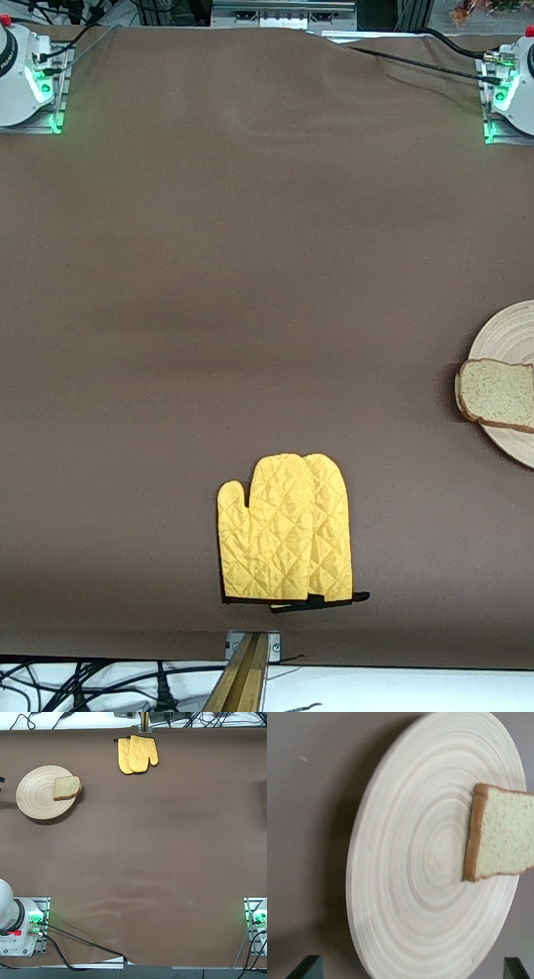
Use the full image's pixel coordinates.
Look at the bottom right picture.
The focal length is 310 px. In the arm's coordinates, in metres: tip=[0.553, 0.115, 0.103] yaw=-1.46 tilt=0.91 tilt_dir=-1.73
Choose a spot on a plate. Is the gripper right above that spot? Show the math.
Plate: pixel (415, 860)
Going straight down, the gripper lands at: (311, 906)
Gap right in the image ≈ 0.107 m
Gap up in the image ≈ 0.008 m
Image right, in the arm's axes = (cos(yaw), sin(yaw)) = (cos(-1.46), sin(-1.46)) = (0.111, -0.994)
Image up, in the arm's axes = (-sin(yaw), cos(yaw)) = (0.994, 0.111)
Move = gap right · image right + gap up · image up = 0.107 · (0.111, -0.994) + 0.008 · (0.994, 0.111) = (0.020, -0.105) m
Target = tip + move = (0.553, 0.115) + (0.020, -0.105) = (0.573, 0.010) m
Length of the move = √(0.020² + (-0.105)²) = 0.107 m
Lined up (within 0.02 m)? 0.107 ≥ 0.02, so no
